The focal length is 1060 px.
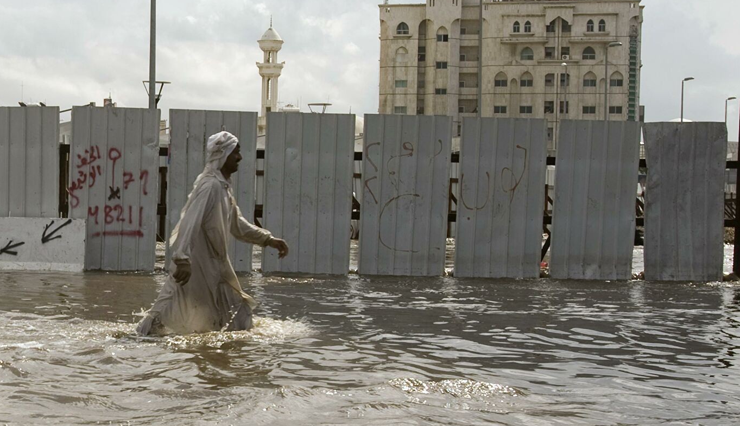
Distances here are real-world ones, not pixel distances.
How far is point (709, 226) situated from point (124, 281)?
772 cm

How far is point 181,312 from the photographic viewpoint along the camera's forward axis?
27.6 feet

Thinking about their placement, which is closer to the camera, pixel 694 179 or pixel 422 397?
pixel 422 397

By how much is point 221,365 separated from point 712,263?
29.7 ft

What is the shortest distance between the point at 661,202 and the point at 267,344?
773cm

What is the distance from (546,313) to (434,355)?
305cm

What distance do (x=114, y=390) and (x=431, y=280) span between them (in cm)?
784

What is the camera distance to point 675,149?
14.3 m

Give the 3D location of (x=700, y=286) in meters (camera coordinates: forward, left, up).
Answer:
(13.85, -4.38, -0.98)

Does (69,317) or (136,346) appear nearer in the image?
(136,346)

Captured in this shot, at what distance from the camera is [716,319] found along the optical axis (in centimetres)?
1036

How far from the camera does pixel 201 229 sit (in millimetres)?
8525

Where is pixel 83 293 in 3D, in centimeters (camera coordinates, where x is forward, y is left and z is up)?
(1181, 313, -88)

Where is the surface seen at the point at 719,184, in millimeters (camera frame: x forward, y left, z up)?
(14234, -4741, 387)

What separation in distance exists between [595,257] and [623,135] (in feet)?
5.61

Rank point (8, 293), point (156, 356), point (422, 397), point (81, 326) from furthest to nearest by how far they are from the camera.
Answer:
point (8, 293), point (81, 326), point (156, 356), point (422, 397)

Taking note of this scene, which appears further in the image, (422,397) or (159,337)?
(159,337)

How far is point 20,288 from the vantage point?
1219 centimetres

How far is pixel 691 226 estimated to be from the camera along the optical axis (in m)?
14.2

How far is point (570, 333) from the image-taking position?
30.3 feet

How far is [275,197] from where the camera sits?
46.7 feet

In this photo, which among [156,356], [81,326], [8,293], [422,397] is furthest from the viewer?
[8,293]

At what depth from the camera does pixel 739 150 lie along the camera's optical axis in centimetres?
1459
